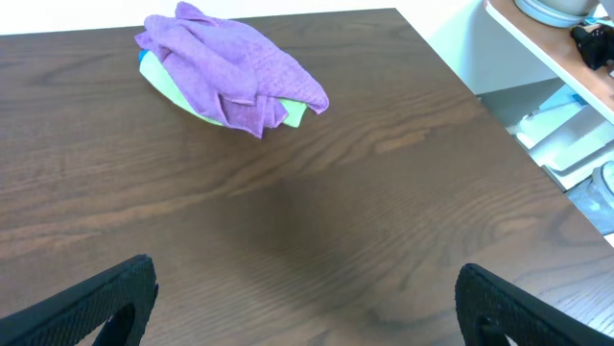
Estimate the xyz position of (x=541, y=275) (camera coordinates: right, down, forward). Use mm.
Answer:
(314, 137, 407)

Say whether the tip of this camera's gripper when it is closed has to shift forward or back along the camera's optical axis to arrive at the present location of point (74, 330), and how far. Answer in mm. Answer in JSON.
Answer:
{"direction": "back", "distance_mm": 31}

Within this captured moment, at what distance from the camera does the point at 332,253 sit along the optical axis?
1.202 ft

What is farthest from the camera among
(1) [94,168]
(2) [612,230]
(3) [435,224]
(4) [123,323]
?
(2) [612,230]

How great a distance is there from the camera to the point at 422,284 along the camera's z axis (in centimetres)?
36.8

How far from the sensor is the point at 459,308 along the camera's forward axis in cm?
9.4

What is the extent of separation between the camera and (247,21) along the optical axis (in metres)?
0.574

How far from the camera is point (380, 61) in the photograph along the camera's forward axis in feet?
1.940

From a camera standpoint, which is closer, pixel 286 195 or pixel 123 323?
pixel 123 323

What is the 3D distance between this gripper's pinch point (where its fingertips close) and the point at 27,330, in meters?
0.064

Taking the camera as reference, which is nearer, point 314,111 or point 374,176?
point 374,176

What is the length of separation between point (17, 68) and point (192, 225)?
336mm

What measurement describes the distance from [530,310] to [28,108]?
52.3 cm

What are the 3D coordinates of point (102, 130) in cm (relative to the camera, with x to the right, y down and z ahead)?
(-25.7, -5.2, 39.3)

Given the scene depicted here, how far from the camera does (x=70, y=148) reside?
0.371 metres

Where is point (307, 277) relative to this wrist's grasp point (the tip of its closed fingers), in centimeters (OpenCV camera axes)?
(0.4, 8.3, 25.1)

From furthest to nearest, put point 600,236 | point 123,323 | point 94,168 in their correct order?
point 600,236 → point 94,168 → point 123,323

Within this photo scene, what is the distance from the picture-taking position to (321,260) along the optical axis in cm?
35.9

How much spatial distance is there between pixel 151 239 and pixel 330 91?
0.345 meters

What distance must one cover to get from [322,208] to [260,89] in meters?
0.173

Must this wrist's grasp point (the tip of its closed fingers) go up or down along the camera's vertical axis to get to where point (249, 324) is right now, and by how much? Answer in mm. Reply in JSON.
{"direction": "down", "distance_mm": 118}

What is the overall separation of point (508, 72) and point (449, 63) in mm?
434

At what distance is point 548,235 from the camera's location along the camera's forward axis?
17.54 inches

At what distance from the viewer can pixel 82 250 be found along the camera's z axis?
314mm

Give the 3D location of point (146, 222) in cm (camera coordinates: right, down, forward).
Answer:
(-17.4, 5.6, 34.2)

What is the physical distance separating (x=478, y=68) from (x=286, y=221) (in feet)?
3.619

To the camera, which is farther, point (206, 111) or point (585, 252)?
point (585, 252)
